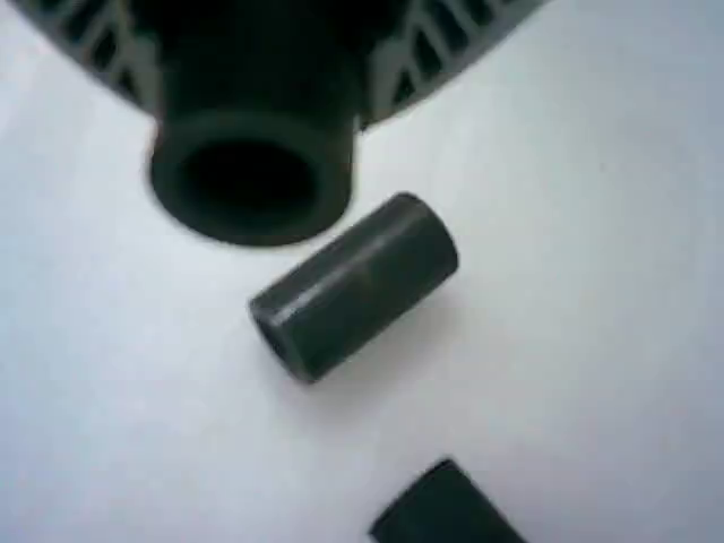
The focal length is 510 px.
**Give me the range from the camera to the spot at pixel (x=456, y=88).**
0.196 m.

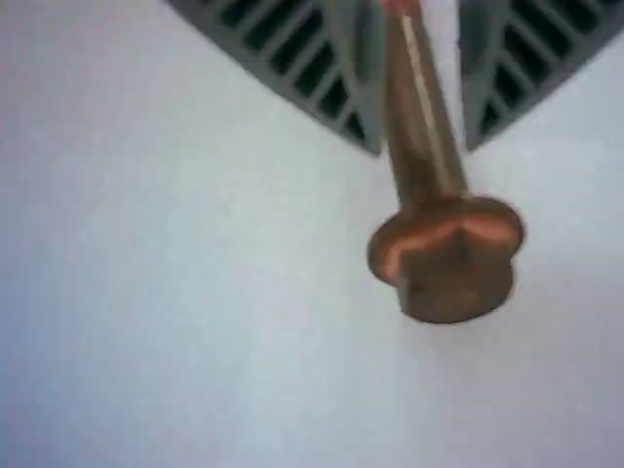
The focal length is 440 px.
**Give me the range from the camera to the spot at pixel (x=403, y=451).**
0.200 m.

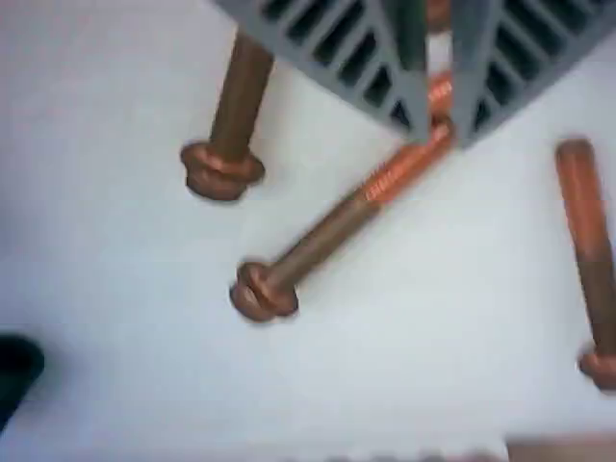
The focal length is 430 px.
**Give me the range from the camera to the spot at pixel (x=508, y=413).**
0.194 m.

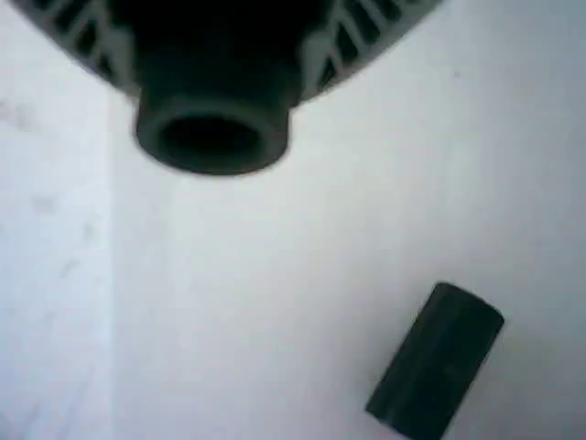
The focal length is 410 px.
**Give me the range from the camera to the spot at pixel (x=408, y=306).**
0.236 m.

